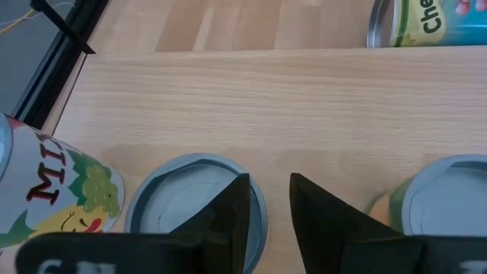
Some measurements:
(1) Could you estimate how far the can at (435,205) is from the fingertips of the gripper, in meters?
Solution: About 0.071 meters straight-line.
